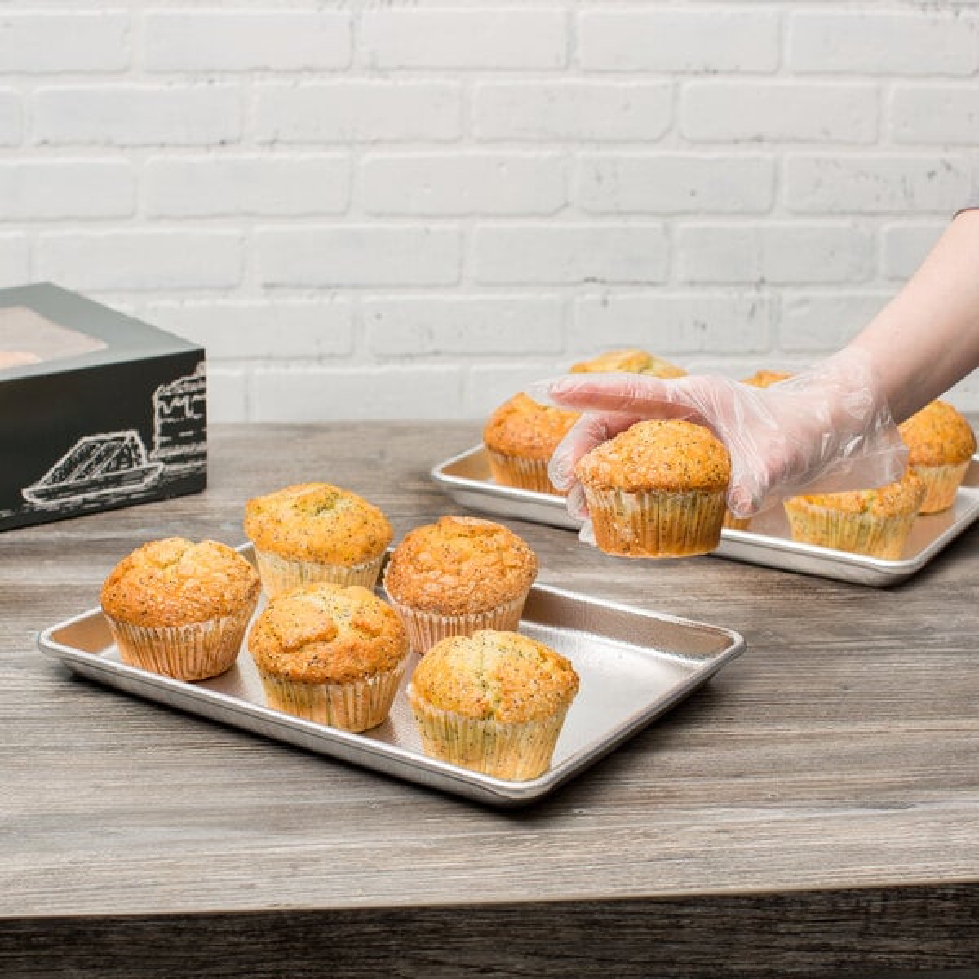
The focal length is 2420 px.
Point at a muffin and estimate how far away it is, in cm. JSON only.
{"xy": [491, 702], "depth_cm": 92.7}
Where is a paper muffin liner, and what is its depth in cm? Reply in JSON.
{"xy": [487, 741], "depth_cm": 93.2}
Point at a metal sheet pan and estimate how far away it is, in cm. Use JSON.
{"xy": [557, 617], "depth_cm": 108.4}
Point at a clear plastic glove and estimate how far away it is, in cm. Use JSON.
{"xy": [751, 426], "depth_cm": 109.9}
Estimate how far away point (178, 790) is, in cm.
92.1
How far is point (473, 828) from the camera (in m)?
0.899
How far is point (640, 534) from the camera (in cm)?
109.0
